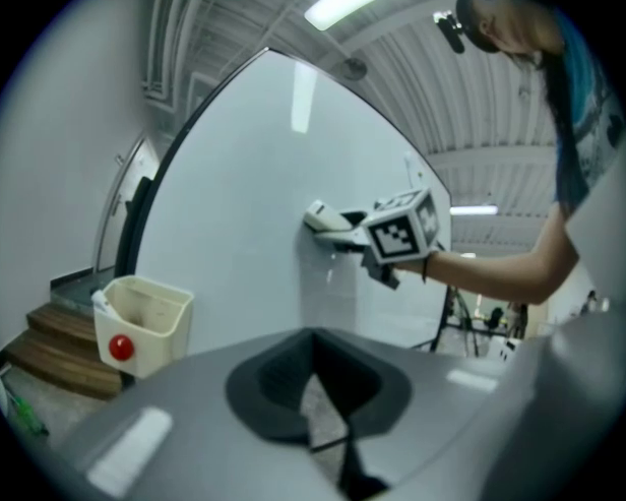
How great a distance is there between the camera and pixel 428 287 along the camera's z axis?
56.6cm

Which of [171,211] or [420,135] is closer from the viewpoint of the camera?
[171,211]

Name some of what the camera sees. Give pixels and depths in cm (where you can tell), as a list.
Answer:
- board (250, 197): 26.5 cm
- cream marker cup (142, 319)
- eraser (325, 220): 27.9 cm

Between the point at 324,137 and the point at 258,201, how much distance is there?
0.25 metres

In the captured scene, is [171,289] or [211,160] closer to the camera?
[171,289]

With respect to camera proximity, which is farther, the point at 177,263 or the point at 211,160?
the point at 211,160

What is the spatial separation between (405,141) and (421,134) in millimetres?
1587

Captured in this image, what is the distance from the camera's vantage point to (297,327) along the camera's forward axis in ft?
0.99

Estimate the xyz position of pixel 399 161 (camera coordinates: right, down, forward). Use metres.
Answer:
(0.331, -0.342, 0.492)

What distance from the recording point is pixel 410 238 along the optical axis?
0.520ft

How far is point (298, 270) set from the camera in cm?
30.5

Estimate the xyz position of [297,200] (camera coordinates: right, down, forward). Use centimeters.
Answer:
(-3.2, -10.3, 30.6)

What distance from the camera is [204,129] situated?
0.22 m

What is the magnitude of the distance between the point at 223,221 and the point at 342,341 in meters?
0.26

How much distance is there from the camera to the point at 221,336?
0.23 meters

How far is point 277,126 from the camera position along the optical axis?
0.29 m

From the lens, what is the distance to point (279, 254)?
0.947 feet

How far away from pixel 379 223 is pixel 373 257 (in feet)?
0.22
